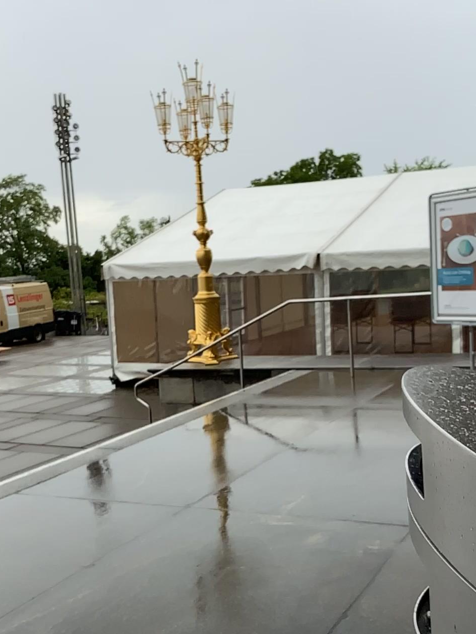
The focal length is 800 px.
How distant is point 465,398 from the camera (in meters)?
1.00

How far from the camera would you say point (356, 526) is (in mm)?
4210

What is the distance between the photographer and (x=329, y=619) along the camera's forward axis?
312 cm

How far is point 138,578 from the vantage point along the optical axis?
3.64 meters

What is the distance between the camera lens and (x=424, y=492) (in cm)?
89

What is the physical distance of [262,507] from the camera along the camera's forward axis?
179 inches

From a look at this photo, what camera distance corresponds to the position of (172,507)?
4.65 meters

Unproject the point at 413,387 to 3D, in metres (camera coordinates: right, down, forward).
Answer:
(0.22, 0.09, 1.00)

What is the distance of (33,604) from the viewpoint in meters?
3.41

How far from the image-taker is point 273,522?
4280mm
